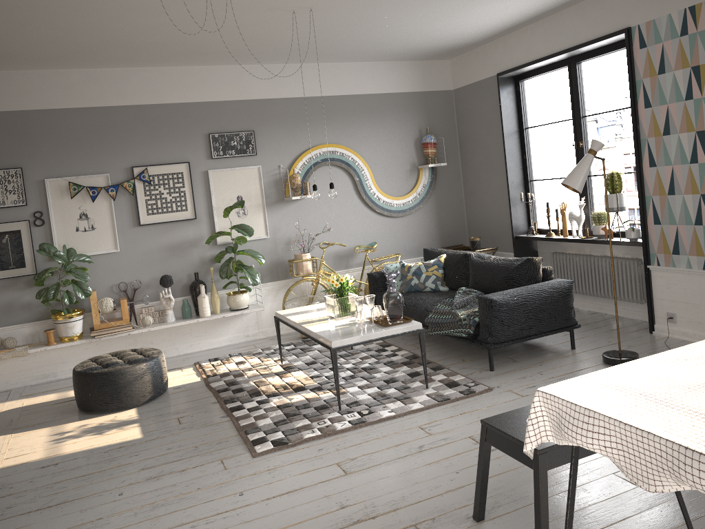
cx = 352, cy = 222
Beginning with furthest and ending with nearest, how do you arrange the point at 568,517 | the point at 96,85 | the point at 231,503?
the point at 96,85 → the point at 231,503 → the point at 568,517

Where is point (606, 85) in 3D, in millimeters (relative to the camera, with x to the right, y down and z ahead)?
(18521, -10027, 44347)

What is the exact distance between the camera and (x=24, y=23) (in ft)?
14.6

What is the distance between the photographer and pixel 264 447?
12.3 ft

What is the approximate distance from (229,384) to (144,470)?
4.82 ft

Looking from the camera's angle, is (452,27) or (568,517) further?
(452,27)

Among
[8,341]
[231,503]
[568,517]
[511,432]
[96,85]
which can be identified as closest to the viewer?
[568,517]

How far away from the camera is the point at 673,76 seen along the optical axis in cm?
482

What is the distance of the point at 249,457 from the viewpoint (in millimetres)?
3666

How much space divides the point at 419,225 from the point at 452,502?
189 inches

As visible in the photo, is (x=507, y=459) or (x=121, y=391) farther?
(x=121, y=391)

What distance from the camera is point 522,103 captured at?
6823 mm

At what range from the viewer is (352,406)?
4.28 metres

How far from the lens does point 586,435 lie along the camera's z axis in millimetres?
1868

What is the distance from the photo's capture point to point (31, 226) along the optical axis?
19.2 ft

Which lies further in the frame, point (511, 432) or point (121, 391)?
point (121, 391)

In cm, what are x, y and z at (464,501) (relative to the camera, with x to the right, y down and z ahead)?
(53, 133, 291)

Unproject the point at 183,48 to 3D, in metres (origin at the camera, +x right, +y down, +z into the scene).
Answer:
(-1.57, -1.62, 5.67)

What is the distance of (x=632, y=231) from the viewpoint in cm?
535

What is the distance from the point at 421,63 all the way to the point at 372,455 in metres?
5.23

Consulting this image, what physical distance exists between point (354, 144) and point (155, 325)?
2.99 metres

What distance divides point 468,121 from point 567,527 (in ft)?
19.2

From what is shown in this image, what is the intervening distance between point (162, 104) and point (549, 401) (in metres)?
5.35
